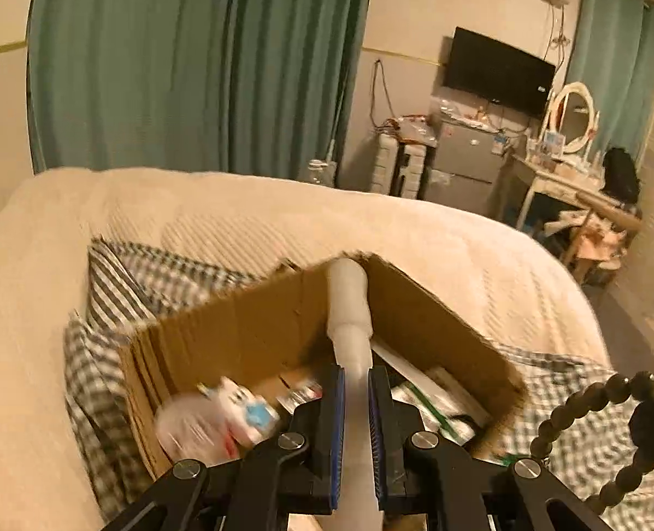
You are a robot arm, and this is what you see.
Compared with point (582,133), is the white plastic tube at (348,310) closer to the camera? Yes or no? Yes.
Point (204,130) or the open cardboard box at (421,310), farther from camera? Point (204,130).
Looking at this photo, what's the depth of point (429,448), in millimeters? 71 millimeters.
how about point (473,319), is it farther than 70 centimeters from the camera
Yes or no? No.
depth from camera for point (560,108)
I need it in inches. 67.1 inches.
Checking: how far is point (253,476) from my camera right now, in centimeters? 6.5 centimeters.
